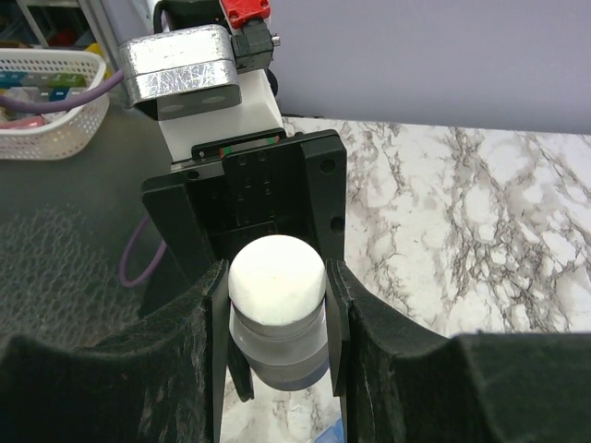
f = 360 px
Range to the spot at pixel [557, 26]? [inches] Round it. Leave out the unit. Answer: 23
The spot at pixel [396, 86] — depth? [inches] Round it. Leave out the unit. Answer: 27
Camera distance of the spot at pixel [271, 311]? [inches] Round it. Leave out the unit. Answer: 5
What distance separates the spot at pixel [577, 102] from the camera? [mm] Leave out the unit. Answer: 676
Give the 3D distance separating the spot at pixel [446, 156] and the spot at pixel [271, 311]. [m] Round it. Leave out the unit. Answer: 0.60
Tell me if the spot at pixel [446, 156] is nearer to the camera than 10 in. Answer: No
